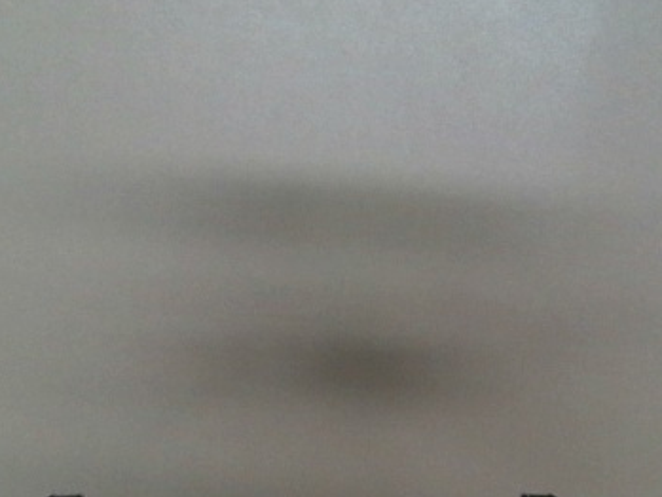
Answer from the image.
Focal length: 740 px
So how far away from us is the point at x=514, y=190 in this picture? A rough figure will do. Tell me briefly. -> Roughly 37 cm from the viewpoint.
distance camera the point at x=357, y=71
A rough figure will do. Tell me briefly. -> Roughly 37 cm from the viewpoint.
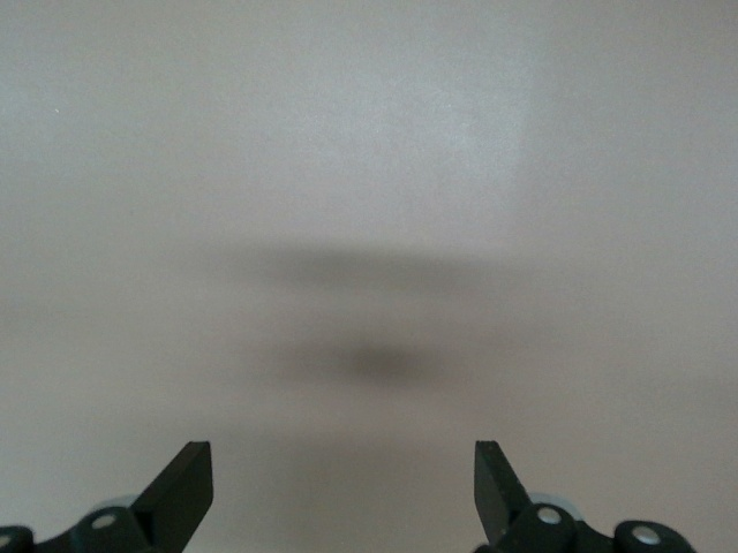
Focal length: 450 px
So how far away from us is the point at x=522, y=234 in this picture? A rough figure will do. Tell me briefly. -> Roughly 37 cm from the viewpoint.
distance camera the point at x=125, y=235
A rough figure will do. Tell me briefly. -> Roughly 39 cm from the viewpoint.
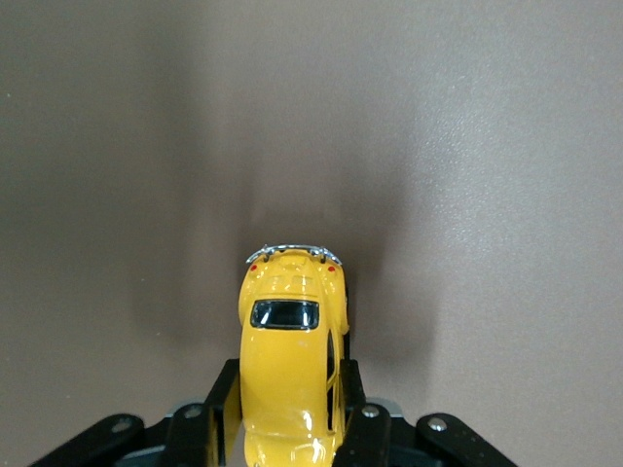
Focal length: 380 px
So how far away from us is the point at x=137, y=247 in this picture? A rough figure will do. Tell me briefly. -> Roughly 18 cm from the viewpoint.
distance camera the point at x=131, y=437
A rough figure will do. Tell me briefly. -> Roughly 11 cm from the viewpoint.
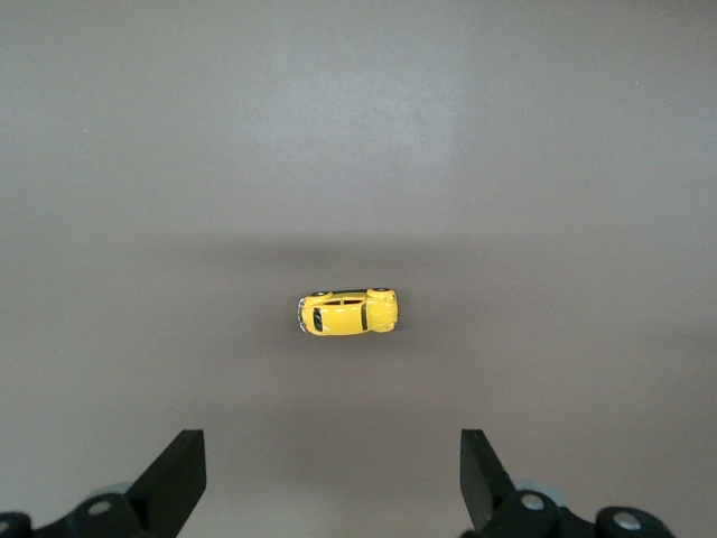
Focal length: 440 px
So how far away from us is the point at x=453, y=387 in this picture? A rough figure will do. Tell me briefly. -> Roughly 52 cm from the viewpoint.
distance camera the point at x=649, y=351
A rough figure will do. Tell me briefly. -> Roughly 51 cm from the viewpoint.
